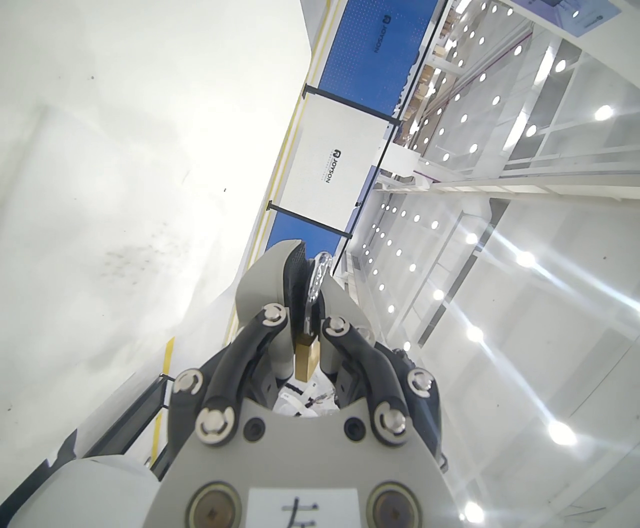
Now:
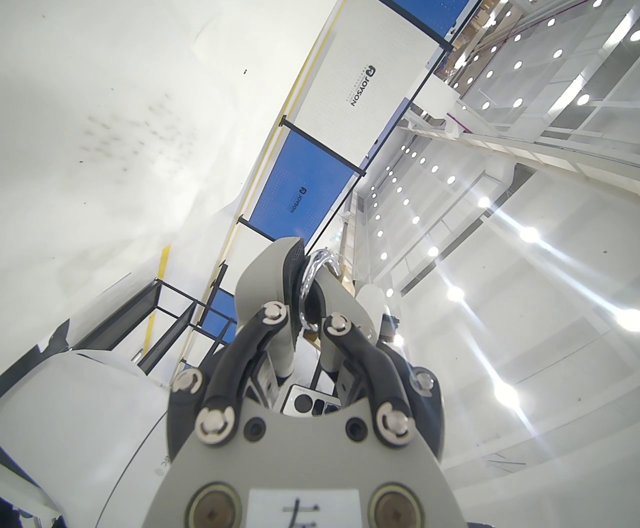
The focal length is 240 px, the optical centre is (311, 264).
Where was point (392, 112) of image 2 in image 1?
[364, 179]
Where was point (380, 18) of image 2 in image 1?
[336, 113]
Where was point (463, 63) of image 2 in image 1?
[416, 128]
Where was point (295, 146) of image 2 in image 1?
[283, 224]
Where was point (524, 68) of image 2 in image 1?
[471, 119]
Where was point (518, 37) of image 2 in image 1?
[457, 96]
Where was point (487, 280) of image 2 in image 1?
[501, 312]
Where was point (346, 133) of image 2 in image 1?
[327, 205]
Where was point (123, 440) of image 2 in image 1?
out of view
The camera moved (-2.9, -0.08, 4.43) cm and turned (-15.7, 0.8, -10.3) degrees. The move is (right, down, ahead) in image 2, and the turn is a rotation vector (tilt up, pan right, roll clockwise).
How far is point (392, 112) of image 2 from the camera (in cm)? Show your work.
Same point in image 1: (364, 179)
Lens distortion: small
With the camera's turn undone = (364, 179) rotated by (15.7, -0.8, 10.3) degrees = (391, 109)
Shift in y = 109 - 112 = -3 px, too small to triangulate
Depth: about 260.8 cm
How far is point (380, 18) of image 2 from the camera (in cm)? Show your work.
Same point in image 1: (336, 113)
Lens distortion: too large to triangulate
Depth: about 216.1 cm
